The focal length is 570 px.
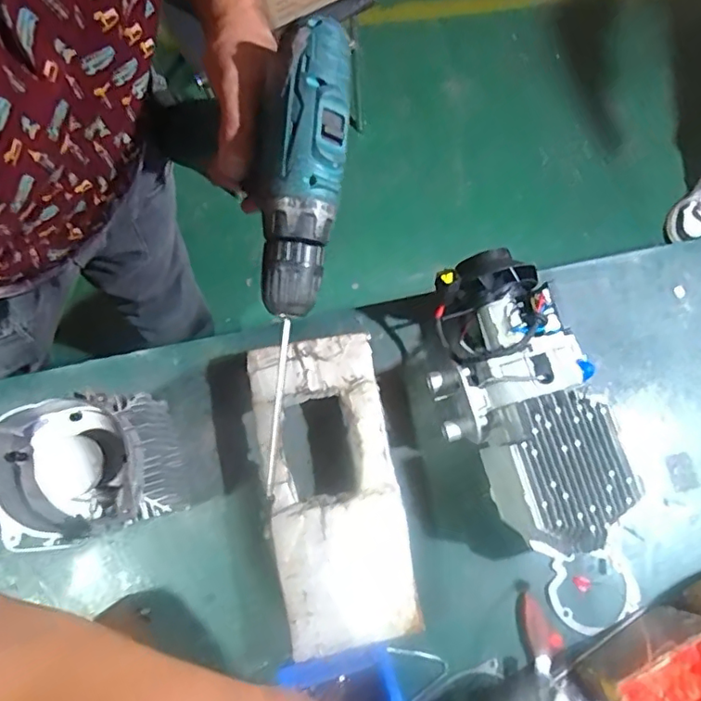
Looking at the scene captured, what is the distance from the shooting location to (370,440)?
630mm

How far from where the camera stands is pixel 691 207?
5.081ft

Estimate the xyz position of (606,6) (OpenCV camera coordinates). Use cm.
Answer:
(74.6, -100.2, 164.8)

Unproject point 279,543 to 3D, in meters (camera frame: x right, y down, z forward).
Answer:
(-0.075, 0.205, 0.599)

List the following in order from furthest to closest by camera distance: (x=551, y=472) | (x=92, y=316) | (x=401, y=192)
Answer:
(x=401, y=192) → (x=92, y=316) → (x=551, y=472)

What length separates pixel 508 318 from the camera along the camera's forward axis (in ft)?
2.100

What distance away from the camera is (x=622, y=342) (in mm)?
740

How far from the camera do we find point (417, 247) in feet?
5.171

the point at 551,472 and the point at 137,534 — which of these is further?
the point at 137,534

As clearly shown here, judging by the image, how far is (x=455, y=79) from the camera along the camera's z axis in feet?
5.536

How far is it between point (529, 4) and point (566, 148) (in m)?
0.423

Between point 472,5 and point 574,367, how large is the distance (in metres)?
1.460

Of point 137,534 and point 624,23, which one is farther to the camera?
point 624,23

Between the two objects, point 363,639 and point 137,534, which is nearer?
point 363,639

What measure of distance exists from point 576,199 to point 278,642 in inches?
57.33

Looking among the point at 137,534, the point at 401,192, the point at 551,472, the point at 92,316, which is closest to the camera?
the point at 551,472

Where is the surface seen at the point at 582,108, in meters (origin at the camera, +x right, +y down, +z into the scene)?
(0.684, -0.714, 1.669)

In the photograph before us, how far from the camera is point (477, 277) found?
0.619 m

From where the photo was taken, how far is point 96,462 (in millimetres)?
482

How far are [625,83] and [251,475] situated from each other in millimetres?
1653

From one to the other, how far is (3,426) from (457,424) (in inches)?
17.17

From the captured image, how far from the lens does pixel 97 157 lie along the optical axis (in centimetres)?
40.3

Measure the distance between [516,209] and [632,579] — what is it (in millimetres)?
1159
